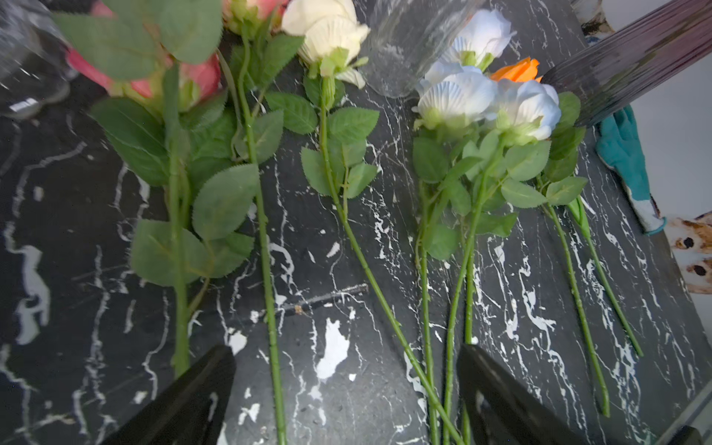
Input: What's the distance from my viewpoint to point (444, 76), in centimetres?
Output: Approx. 24.4 cm
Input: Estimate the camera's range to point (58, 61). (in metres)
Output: Approx. 0.169 m
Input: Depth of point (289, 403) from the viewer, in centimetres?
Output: Approx. 18.0 cm
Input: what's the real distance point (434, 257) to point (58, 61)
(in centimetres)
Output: Approx. 32.6 cm
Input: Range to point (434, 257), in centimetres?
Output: Approx. 24.9 cm
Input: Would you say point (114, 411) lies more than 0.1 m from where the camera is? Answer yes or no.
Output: Yes
